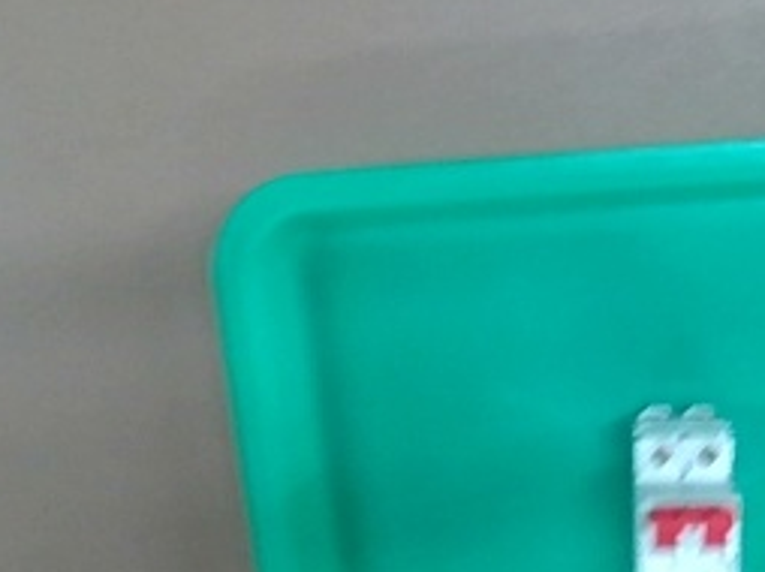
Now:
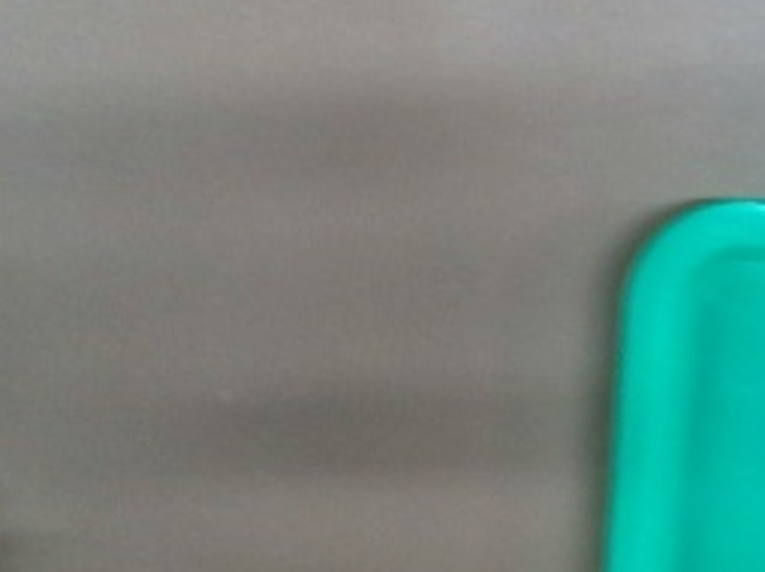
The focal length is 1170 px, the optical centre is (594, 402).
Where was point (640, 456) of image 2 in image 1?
[263, 412]
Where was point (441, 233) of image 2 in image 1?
[67, 242]
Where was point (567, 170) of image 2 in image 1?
[164, 172]
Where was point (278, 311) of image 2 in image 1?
out of view
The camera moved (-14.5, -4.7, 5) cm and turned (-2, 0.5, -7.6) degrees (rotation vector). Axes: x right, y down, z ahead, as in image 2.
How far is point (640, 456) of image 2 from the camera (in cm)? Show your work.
Match in image 1: (263, 412)
Lens distortion: small
With the camera's turn undone = (263, 412) rotated by (2, -0.5, 7.6) degrees = (256, 327)
Parallax in x = 256 - 640 = -384 px
Pixels from centre = 256 - 594 = -338 px
Depth = (focal length * move right - pixels from centre * move ahead) / parallax = (1170 * (-14.5) - (-338) * 5) / (-384) = (-16965 - (-1690)) / (-384) = -15275 / (-384) = 39.8 cm
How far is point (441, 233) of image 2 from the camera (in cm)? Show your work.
Match in image 1: (67, 242)
Lens distortion: small
With the camera's turn undone = (67, 242) rotated by (2, -0.5, 7.6) degrees = (80, 130)
Parallax in x = 80 - 441 = -361 px
Pixels from centre = 80 - 594 = -514 px
Depth = (focal length * move right - pixels from centre * move ahead) / parallax = (1170 * (-14.5) - (-514) * 5) / (-361) = (-16965 - (-2570)) / (-361) = -14395 / (-361) = 39.9 cm
